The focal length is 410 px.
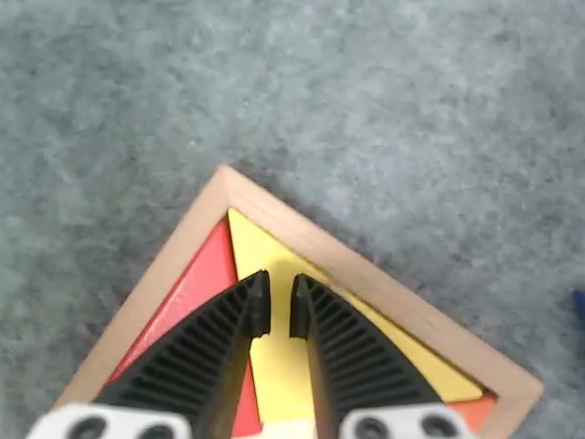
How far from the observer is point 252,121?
138 millimetres

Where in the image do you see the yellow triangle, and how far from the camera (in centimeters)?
[279, 374], 13.1 centimeters

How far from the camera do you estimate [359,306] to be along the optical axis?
0.435ft

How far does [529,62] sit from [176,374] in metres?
0.14

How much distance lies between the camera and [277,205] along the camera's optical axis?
0.430 feet

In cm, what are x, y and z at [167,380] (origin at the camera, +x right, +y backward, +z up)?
(-2.7, -8.5, -3.3)

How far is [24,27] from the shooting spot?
140mm

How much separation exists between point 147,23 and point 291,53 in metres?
0.05

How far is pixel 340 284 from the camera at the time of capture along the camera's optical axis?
0.434ft

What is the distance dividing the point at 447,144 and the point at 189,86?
87 mm

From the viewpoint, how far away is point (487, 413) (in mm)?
130

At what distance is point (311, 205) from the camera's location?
13.7 centimetres

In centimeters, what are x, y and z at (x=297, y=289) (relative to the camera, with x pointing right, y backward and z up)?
(-0.1, -11.8, -2.0)

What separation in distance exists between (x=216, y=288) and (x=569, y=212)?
0.12 metres

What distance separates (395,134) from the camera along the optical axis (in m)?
0.14
